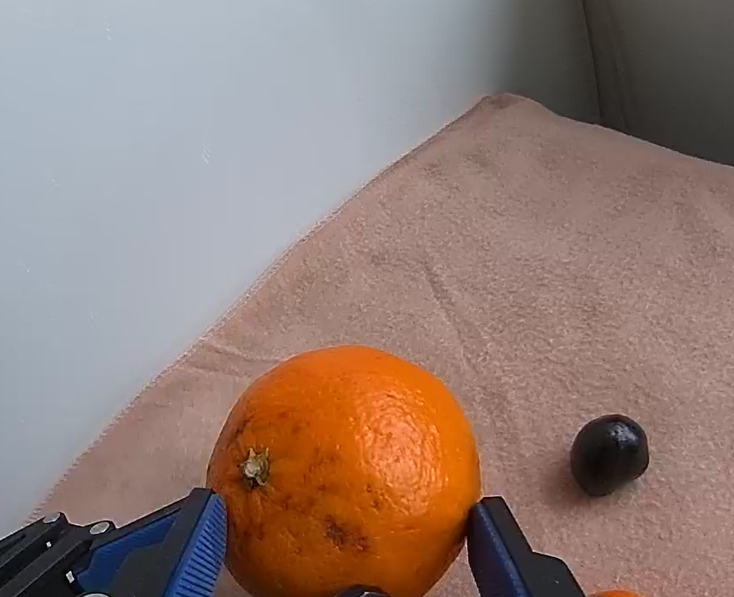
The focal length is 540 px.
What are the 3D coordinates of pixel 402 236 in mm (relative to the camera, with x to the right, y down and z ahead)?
(18, -32, 272)

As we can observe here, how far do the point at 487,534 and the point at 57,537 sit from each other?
0.136m

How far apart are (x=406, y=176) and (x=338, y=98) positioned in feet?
0.204

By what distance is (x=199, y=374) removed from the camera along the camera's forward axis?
0.255 metres

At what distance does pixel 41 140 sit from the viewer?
0.177m

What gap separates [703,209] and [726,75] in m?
0.184

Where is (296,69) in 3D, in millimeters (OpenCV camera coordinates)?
(-33, -112, 243)

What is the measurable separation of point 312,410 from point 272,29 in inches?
7.46

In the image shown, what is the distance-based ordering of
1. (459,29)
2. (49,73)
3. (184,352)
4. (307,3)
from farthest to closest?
(459,29) → (184,352) → (307,3) → (49,73)

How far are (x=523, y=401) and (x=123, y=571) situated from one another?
0.152 m

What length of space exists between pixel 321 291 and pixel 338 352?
0.133 metres

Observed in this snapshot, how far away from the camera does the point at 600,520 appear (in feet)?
0.500

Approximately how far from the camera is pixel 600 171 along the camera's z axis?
255 millimetres

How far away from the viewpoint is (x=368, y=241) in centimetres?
27.8

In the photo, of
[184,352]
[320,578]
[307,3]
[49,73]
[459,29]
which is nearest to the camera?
[320,578]

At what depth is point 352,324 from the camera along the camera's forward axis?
0.246 m

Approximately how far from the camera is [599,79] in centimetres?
41.2

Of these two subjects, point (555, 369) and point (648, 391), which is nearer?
point (648, 391)

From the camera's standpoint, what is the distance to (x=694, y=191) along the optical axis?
0.738ft

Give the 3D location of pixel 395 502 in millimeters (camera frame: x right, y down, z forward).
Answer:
(6, 42, 105)

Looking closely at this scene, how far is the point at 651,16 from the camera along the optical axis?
1.065 feet

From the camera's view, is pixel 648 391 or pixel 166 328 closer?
pixel 648 391
